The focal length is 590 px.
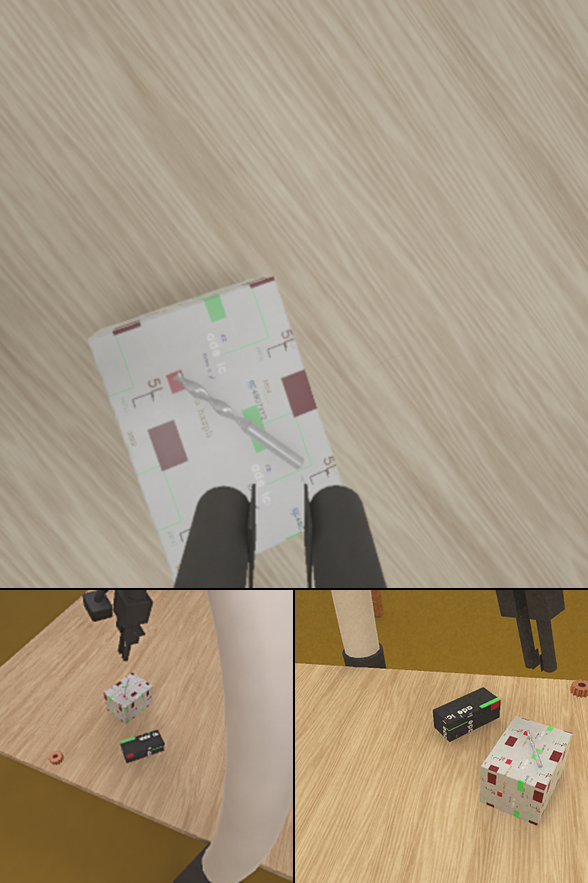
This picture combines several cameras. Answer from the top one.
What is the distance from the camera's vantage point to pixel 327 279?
0.349 meters

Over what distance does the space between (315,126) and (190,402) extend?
18.2 cm

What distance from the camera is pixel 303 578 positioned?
1.133ft

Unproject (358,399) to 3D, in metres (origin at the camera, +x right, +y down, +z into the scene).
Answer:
(0.039, 0.063, 0.354)

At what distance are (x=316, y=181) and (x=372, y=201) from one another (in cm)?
3.7

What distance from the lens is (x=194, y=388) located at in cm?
25.2

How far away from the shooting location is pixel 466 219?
37.2 cm

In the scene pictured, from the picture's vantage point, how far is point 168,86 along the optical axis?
32.5 cm

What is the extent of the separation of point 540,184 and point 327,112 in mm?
150

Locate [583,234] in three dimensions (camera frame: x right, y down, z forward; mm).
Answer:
(193, -39, 394)

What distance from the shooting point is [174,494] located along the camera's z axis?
0.832 ft

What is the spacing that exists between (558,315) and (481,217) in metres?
0.085

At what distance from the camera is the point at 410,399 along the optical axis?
1.189 ft

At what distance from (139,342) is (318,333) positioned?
0.126 m

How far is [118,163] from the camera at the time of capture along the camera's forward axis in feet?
1.046

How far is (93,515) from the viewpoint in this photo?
316 mm

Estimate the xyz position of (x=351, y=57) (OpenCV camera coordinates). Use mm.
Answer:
(35, -142, 353)

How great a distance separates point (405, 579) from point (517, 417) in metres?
0.123
